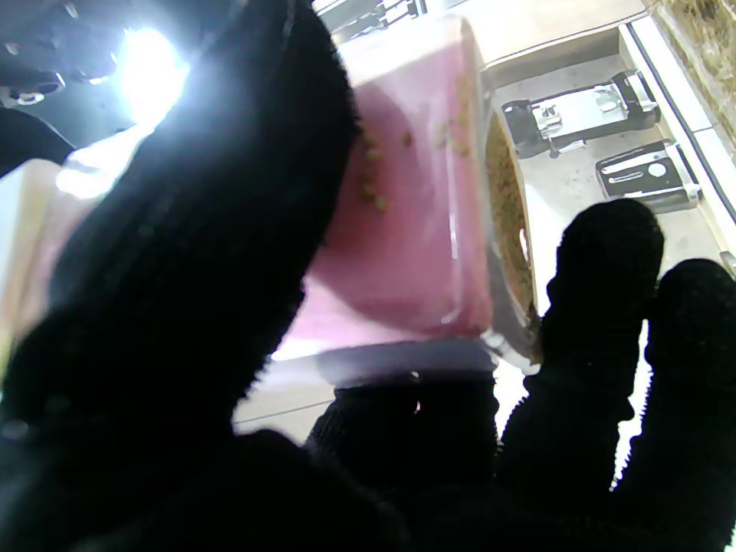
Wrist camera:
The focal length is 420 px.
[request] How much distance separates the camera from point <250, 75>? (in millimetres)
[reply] Approximately 56 millimetres.
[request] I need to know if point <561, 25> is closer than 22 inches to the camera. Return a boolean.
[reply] False
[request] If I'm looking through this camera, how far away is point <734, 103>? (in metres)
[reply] Approximately 0.427 metres.
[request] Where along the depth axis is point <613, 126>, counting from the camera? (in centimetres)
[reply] Approximately 60.7 centimetres.
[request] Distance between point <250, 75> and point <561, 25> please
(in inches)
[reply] Approximately 34.4 inches.
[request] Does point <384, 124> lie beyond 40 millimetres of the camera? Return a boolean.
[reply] True
